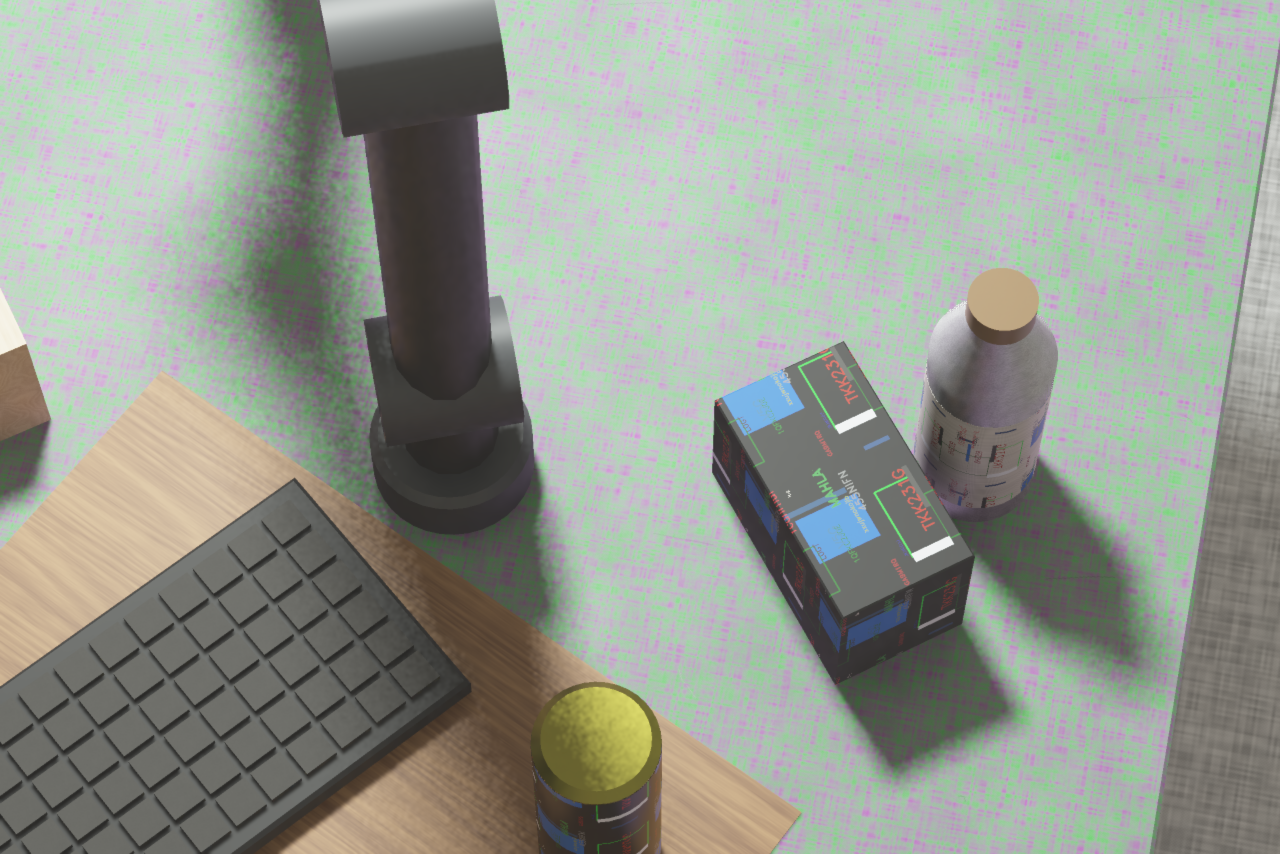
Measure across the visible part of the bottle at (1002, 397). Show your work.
Actual size ≈ 5.4 cm
Edges: (923, 384), (1048, 405)
Size in the image = √((1048 - 923)² + (405 - 384)²) = 127 px
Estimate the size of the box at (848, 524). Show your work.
Actual size ≈ 13.8 cm
Edges: (764, 378), (918, 644)
Size in the image = √((918 - 764)² + (644 - 378)²) = 307 px
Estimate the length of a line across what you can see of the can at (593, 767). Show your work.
Actual size ≈ 5.2 cm
Edges: (532, 767), (661, 767)
Size in the image = 661 - 532 = 129 px
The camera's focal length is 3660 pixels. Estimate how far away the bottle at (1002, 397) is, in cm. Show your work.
Distance from the camera = focal length × actual size / size in the image = 3660 × 5.4 / 127 = 155.6 cm
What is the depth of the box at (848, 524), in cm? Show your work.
Distance from the camera = focal length × actual size / size in the image = 3660 × 13.8 / 307 = 164.5 cm
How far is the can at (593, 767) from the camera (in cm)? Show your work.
Distance from the camera = focal length × actual size / size in the image = 3660 × 5.2 / 129 = 147.5 cm
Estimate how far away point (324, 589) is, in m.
1.629
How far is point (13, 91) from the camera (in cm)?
176.6
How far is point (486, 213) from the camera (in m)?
1.735
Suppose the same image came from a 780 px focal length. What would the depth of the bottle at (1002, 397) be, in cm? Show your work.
Distance from the camera = focal length × actual size / size in the image = 780 × 5.4 / 127 = 33.2 cm
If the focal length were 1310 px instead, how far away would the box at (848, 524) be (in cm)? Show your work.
Distance from the camera = focal length × actual size / size in the image = 1310 × 13.8 / 307 = 58.9 cm
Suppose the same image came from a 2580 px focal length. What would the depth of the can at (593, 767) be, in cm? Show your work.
Distance from the camera = focal length × actual size / size in the image = 2580 × 5.2 / 129 = 104.0 cm
